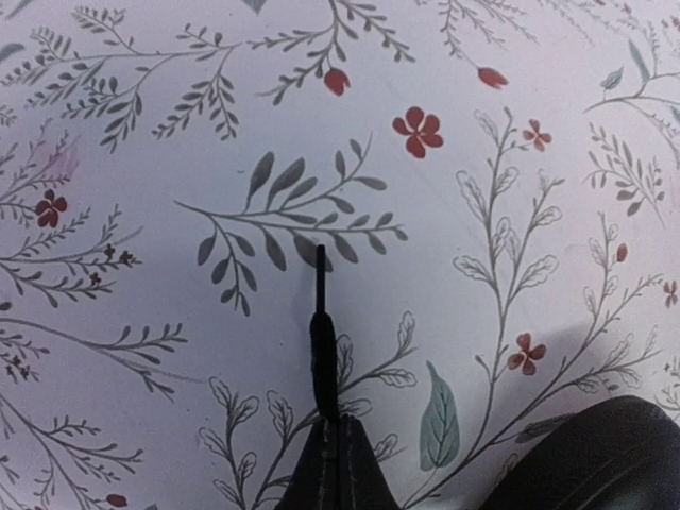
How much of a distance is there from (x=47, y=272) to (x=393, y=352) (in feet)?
0.380

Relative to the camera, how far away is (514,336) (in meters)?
0.102

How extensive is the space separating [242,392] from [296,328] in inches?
0.97

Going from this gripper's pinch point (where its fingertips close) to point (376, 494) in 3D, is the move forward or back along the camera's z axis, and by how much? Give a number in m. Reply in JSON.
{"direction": "back", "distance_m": 0.035}

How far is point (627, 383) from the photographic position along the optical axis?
0.102 meters

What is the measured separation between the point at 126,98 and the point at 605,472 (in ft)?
0.601

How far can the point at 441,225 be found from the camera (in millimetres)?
105

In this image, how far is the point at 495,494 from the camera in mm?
93

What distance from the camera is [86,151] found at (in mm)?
101

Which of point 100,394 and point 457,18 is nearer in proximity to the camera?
point 100,394

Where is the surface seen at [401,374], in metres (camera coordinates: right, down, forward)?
(0.018, 0.036, 0.099)

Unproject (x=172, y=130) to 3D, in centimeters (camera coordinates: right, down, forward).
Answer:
(-5.2, -3.8, 10.3)

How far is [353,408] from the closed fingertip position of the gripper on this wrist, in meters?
0.009

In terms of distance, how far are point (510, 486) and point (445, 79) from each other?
0.136m

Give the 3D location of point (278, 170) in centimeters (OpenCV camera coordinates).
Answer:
(-1.7, -2.3, 10.4)

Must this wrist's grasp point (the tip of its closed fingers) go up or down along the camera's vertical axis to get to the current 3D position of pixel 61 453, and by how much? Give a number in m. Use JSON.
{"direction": "down", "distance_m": 0.019}

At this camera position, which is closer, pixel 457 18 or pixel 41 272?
pixel 41 272

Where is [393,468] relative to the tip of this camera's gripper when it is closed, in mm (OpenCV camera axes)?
(17, 14, 1)

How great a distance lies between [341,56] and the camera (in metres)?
0.110

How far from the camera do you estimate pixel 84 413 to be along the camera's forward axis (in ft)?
0.297

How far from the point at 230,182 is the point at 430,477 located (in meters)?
0.109

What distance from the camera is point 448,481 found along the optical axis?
95 millimetres

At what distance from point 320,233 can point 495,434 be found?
8.4cm

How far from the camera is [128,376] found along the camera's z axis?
9.4 cm
